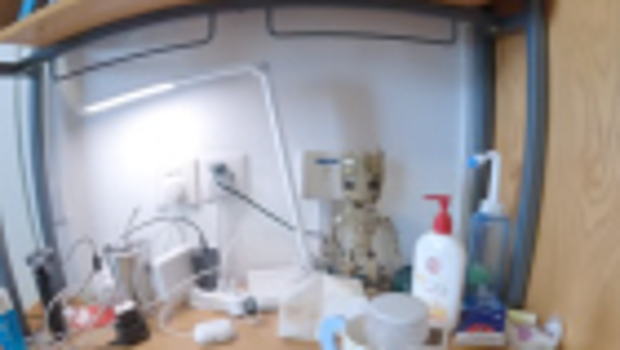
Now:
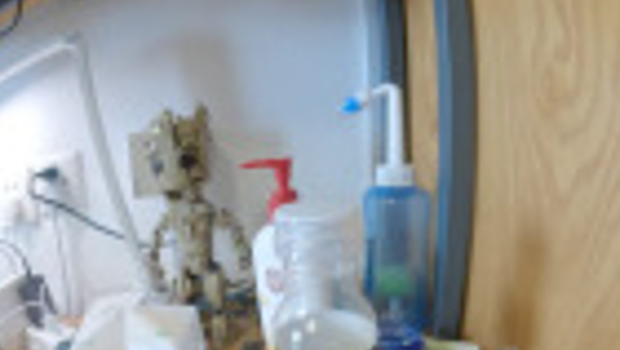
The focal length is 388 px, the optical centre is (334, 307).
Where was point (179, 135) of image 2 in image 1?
[370, 166]
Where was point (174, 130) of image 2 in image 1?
[366, 163]
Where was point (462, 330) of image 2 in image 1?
[525, 302]
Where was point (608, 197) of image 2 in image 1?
[610, 235]
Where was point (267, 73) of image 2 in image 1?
[398, 119]
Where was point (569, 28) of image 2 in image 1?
[603, 145]
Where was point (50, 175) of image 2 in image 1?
[219, 169]
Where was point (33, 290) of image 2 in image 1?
[209, 259]
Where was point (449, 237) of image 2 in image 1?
[522, 247]
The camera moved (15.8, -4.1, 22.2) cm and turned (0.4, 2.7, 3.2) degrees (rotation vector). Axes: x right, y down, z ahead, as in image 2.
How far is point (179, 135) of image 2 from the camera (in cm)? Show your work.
Same point in image 1: (370, 166)
Lens distortion: too large to triangulate
Estimated depth ≈ 31.6 cm
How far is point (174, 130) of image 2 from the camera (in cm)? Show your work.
Same point in image 1: (366, 163)
Lens distortion: too large to triangulate
Estimated depth ≈ 31.2 cm
